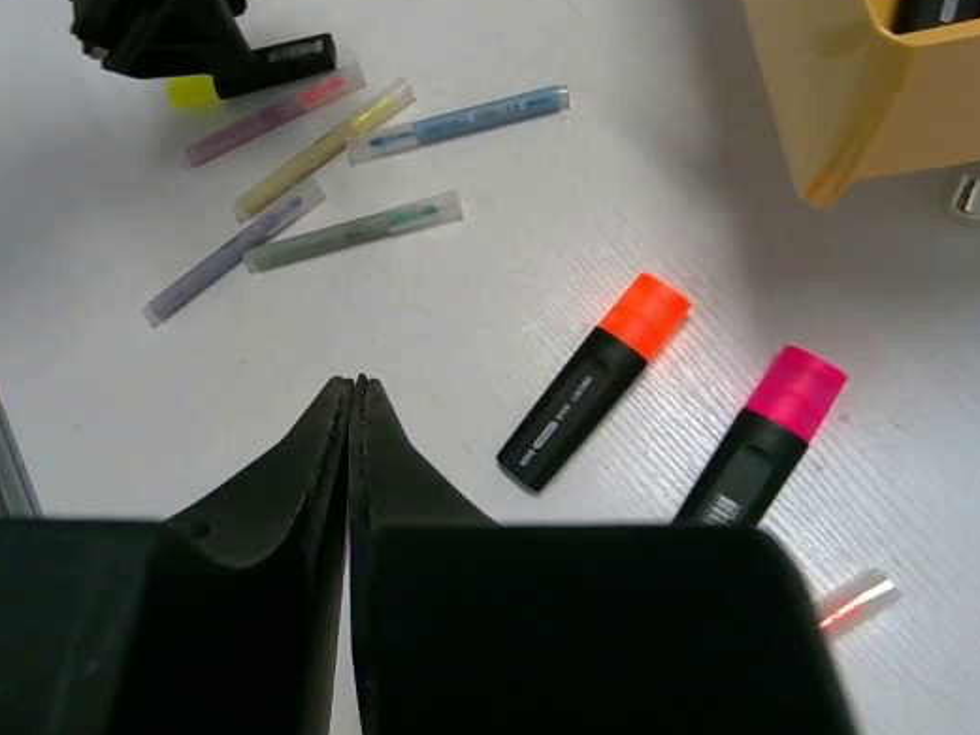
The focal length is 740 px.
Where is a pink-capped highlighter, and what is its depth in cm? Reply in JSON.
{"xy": [783, 417], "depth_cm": 28.5}
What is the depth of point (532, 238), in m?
0.359
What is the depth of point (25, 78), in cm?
51.7
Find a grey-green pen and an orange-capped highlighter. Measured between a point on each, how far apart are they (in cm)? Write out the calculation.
Grey-green pen: pixel (434, 210), depth ≈ 37.6 cm
Orange-capped highlighter: pixel (643, 321), depth ≈ 31.5 cm
Offset across the image ≈ 10.2 cm
Depth offset = 37.6 − 31.5 = 6.1 cm
Straight-line distance = √(offset across the image² + depth offset²) = √(10.2² + 6.1²) = 11.9 cm
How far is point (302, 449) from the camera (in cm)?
10.6
